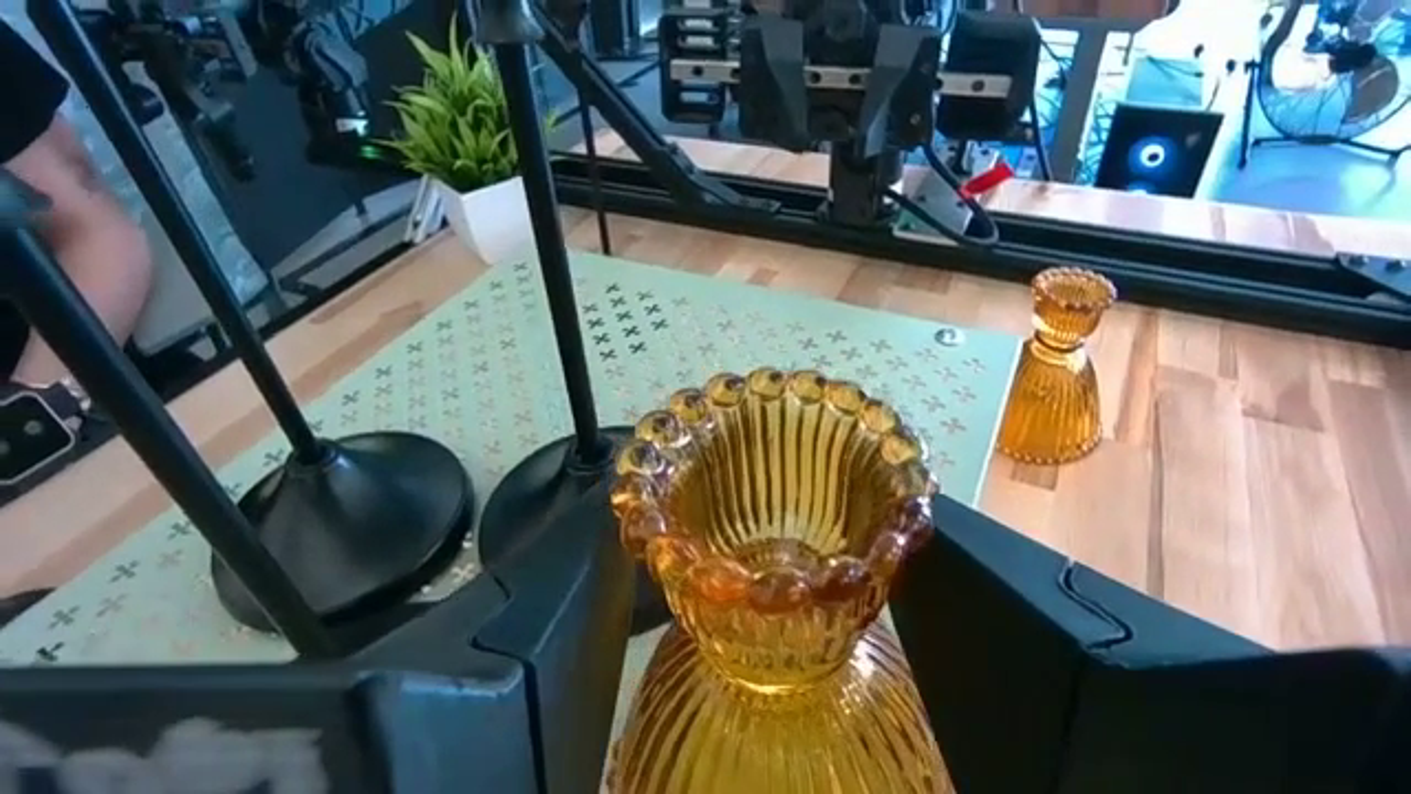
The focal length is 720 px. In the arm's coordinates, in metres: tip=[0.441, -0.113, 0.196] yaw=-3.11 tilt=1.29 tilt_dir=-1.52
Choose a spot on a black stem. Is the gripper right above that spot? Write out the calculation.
Black stem: at (36, 285)
Spot straight below the gripper: (772, 514)
Gap right in the image ≈ -0.077 m
Gap up in the image ≈ -0.009 m (measured parallel to the ground, though from here the point appears above the landing spot)
Image right, in the arm's axes = (cos(yaw), sin(yaw)) = (cos(-3.11), sin(-3.11)) = (-1.000, -0.032)
Image up, in the arm's axes = (-sin(yaw), cos(yaw)) = (0.032, -1.000)
Move = gap right · image right + gap up · image up = -0.077 · (-1.000, -0.032) + (-0.009) · (0.032, -1.000) = (0.077, 0.011) m
Goal = tip + move = (0.441, -0.113) + (0.077, 0.011) = (0.518, -0.102) m
Distance to move = √(0.077² + 0.011²) = 0.078 m
Lined up (within 0.02 m)? 0.078 ≥ 0.02, so no
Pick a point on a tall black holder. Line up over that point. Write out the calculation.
Tall black holder: at (360, 510)
Spot straight below the gripper: (772, 514)
Gap right in the image ≈ -0.102 m
Gap up in the image ≈ 0.052 m
Image right, in the arm's axes = (cos(yaw), sin(yaw)) = (cos(-3.11), sin(-3.11)) = (-1.000, -0.032)
Image up, in the arm's axes = (-sin(yaw), cos(yaw)) = (0.032, -1.000)
Move = gap right · image right + gap up · image up = -0.102 · (-1.000, -0.032) + 0.052 · (0.032, -1.000) = (0.104, -0.049) m
Goal = tip + move = (0.441, -0.113) + (0.104, -0.049) = (0.545, -0.162) m
Distance to move = √(0.104² + (-0.049)²) = 0.115 m
Already lined up (within 0.02 m)? 0.115 ≥ 0.02, so no
